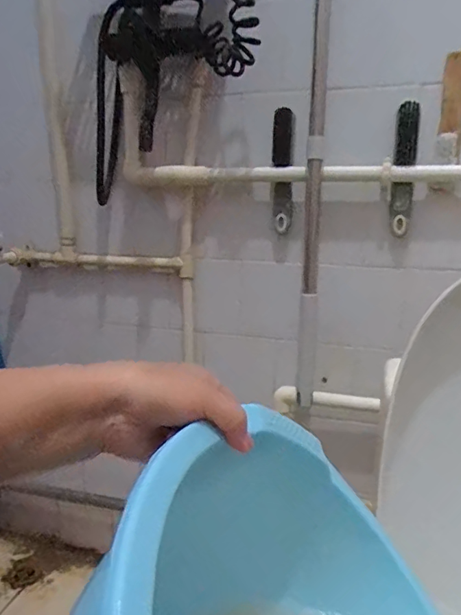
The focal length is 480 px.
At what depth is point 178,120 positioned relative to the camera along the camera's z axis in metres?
0.881

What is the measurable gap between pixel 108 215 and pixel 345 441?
65.8cm

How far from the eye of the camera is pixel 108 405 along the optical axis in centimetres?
29.2

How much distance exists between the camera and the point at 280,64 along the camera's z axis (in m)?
0.795

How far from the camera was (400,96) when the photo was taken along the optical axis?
2.475 feet

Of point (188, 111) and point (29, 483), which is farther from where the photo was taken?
point (29, 483)

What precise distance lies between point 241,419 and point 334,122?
60.3 centimetres

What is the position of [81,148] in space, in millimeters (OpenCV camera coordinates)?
(-330, -352, 1055)

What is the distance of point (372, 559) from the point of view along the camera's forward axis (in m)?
0.422

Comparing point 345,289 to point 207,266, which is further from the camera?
point 207,266

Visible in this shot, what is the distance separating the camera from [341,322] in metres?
0.861

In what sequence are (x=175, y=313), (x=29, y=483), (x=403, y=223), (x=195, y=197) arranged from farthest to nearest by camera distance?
(x=29, y=483) → (x=175, y=313) → (x=195, y=197) → (x=403, y=223)

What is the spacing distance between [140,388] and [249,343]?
0.687 m

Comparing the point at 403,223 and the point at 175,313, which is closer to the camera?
the point at 403,223

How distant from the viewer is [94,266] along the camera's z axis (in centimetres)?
98.0

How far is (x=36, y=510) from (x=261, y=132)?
1030 millimetres

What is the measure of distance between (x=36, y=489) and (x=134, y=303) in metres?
0.546

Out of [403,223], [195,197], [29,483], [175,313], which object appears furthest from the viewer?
[29,483]

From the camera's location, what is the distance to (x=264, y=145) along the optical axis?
861 mm

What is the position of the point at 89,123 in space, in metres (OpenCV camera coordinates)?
(-0.298, -0.388, 1.006)

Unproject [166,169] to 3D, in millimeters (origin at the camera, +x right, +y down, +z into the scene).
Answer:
(-119, -256, 883)

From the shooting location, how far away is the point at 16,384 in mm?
288

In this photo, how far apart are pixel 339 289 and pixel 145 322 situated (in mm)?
421
